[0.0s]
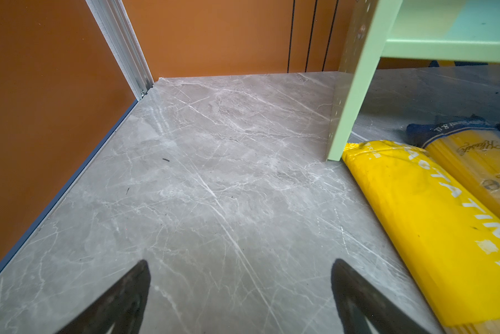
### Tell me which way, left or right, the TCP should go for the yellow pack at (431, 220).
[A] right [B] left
A

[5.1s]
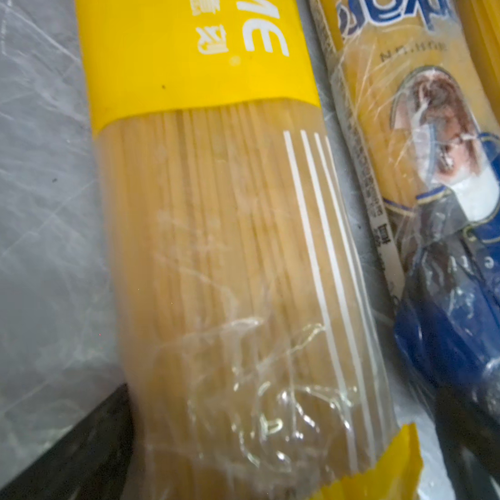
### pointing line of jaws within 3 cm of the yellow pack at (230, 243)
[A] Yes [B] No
B

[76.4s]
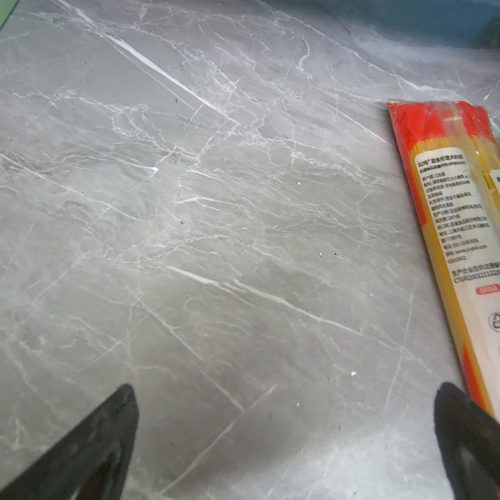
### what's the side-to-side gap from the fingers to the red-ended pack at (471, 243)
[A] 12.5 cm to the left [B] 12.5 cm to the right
B

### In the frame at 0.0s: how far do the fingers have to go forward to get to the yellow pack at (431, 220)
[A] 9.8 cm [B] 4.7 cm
B

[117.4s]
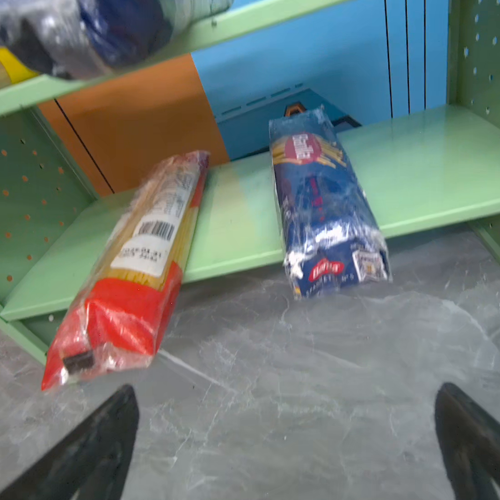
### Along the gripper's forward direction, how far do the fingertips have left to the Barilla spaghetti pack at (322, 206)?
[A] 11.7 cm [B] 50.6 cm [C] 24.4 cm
A

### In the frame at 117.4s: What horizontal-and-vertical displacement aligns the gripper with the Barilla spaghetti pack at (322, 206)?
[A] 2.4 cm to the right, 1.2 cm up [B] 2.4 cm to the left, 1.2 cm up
A

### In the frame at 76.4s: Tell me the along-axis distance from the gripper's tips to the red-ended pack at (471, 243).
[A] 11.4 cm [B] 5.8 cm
A

